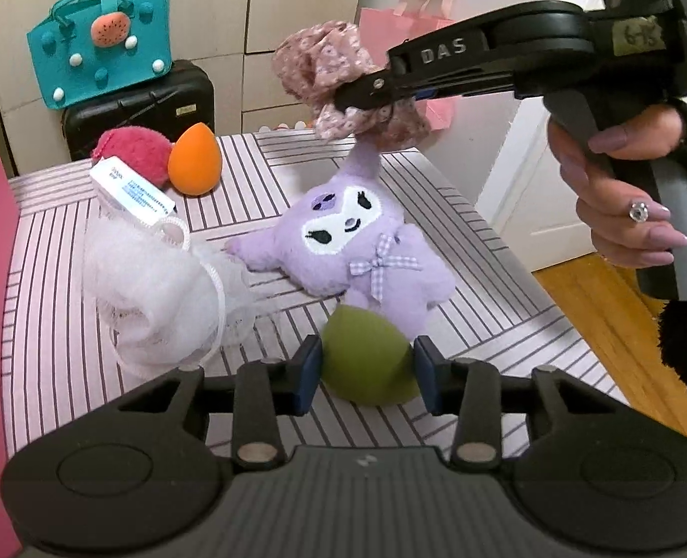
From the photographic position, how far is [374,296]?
17.8 centimetres

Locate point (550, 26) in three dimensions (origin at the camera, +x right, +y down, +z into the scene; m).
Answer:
(0.063, -0.077, 0.082)

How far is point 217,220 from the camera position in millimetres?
230

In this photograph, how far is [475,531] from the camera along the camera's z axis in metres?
0.041

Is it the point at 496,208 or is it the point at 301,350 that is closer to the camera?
the point at 301,350

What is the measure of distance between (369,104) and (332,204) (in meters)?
0.056

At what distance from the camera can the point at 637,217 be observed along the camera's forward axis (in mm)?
111

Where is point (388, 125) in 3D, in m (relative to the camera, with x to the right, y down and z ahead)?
(0.024, -0.082, 0.187)

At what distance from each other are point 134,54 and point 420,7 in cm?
61.8

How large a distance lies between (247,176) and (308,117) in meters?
0.960

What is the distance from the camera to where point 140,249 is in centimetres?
13.9

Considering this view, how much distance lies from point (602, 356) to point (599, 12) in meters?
1.239

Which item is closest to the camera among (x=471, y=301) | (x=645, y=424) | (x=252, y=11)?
(x=645, y=424)

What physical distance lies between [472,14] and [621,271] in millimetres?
1250

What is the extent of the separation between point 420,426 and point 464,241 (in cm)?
14.4

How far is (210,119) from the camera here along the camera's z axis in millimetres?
733

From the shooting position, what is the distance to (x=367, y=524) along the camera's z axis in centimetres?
4.4

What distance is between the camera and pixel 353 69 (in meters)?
0.172

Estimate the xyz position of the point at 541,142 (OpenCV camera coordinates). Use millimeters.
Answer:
(421, -289, 678)

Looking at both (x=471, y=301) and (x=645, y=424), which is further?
(x=471, y=301)

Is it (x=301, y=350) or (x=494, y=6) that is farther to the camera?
(x=494, y=6)

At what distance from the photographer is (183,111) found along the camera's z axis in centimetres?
67.5

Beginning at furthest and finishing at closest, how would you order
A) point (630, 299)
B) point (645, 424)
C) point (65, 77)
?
point (630, 299) → point (65, 77) → point (645, 424)
